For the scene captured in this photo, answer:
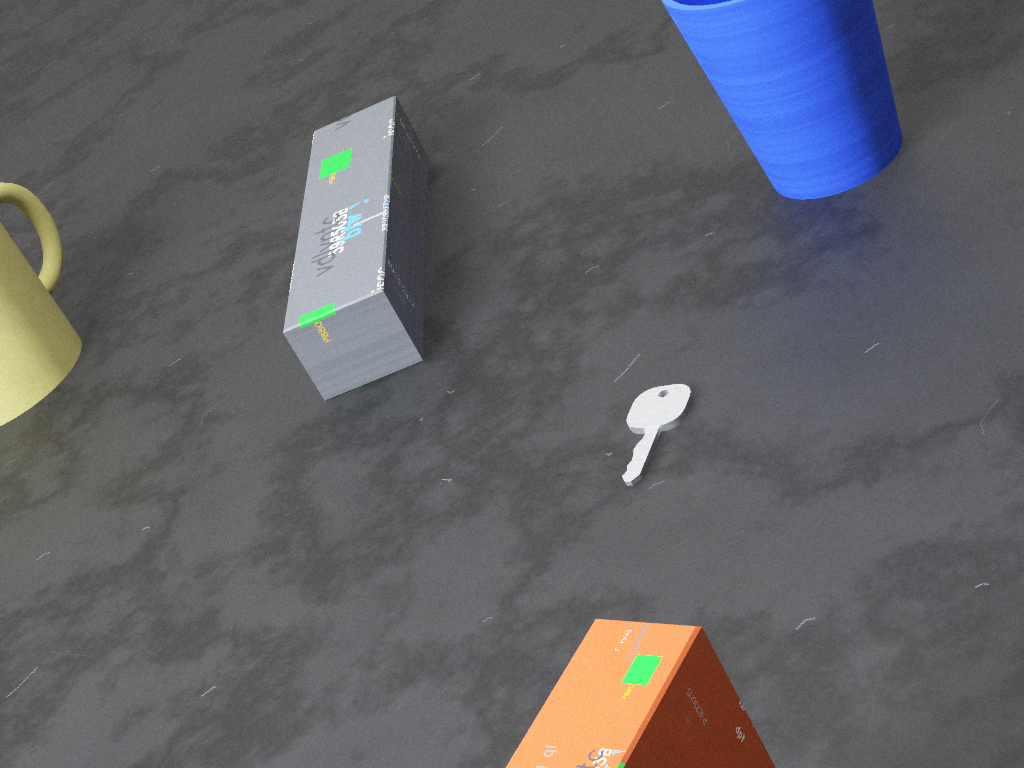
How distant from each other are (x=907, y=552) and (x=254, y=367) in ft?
1.16

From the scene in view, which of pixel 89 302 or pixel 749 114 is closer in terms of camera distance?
pixel 749 114

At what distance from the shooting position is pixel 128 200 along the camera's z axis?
102.2cm

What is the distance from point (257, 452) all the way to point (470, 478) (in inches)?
4.69

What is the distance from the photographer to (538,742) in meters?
0.39

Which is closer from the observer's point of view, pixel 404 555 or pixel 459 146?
pixel 404 555

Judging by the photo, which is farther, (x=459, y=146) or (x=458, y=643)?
(x=459, y=146)

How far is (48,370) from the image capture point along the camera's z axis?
2.825 feet

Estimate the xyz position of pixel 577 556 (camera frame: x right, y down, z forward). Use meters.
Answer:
(0.021, 0.055, 0.585)

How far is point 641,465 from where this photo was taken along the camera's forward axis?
605mm

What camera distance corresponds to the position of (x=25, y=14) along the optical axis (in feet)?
4.80

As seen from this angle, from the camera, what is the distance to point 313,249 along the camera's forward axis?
30.28 inches

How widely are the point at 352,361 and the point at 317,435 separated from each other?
0.108ft

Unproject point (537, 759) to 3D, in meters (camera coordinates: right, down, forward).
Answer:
(0.005, 0.079, 0.389)

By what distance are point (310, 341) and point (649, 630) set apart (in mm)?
343

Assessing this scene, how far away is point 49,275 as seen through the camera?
912mm

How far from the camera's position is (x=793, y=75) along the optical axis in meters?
0.66
